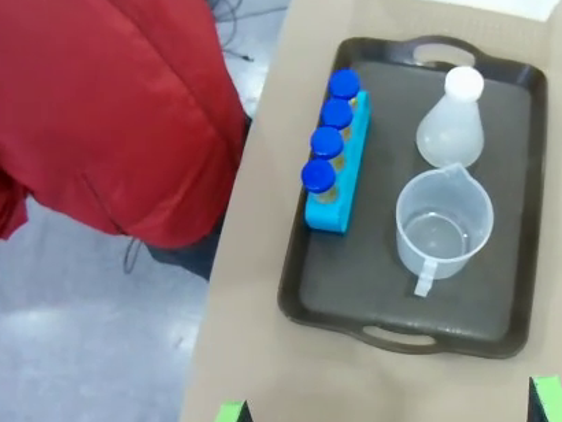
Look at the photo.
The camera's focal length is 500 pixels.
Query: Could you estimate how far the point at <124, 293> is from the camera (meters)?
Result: approximately 1.667 m
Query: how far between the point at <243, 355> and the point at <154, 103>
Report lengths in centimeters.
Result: approximately 30.9 cm
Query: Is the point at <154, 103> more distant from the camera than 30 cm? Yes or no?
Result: yes
